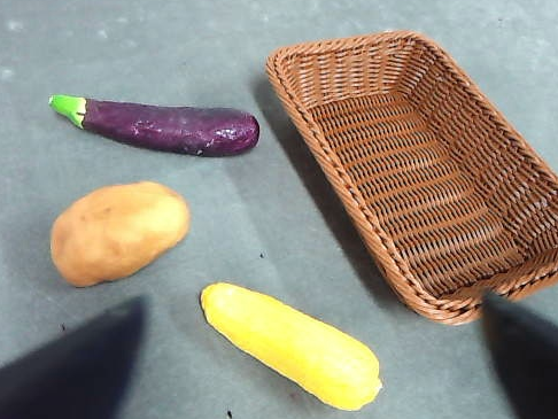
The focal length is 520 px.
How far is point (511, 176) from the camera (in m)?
0.47
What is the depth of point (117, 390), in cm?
11.4
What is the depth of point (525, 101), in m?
0.63
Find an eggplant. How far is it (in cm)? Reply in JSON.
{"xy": [165, 126], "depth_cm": 44.1}
